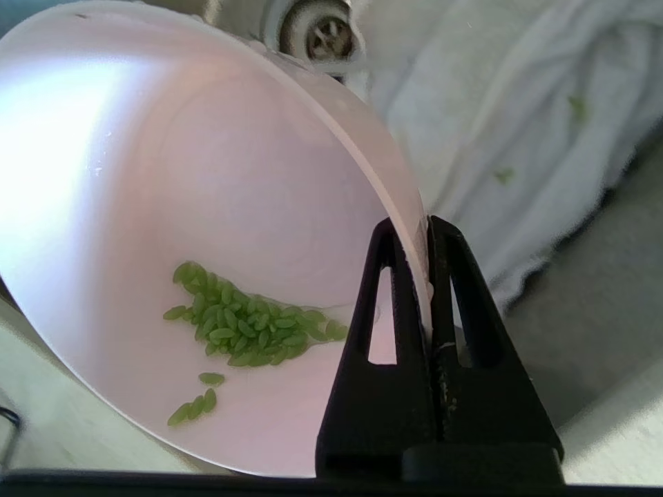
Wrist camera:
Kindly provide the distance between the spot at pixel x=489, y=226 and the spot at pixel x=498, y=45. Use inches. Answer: About 5.4 inches.
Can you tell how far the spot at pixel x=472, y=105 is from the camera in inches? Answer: About 12.8 inches.
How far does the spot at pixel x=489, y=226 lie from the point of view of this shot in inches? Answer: About 14.0 inches.
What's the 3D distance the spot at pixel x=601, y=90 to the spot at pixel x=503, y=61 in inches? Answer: About 2.7 inches.
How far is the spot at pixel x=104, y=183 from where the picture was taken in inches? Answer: About 7.5 inches.
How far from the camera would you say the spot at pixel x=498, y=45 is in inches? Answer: About 11.8 inches.
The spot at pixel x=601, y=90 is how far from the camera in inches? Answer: About 11.1 inches.
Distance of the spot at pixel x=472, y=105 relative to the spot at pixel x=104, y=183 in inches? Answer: About 9.9 inches.
